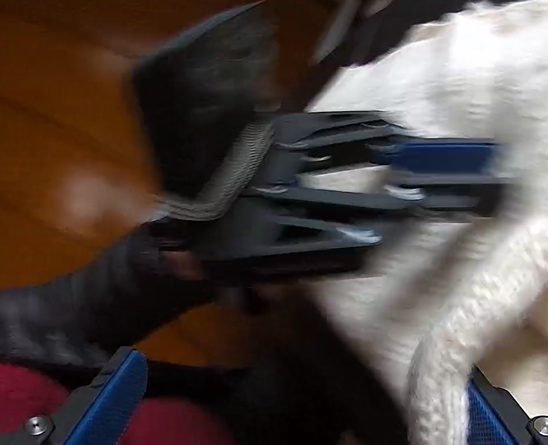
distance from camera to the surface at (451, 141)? 0.153 meters
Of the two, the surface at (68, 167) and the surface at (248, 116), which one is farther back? the surface at (68, 167)
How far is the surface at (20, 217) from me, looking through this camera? 1.184 meters
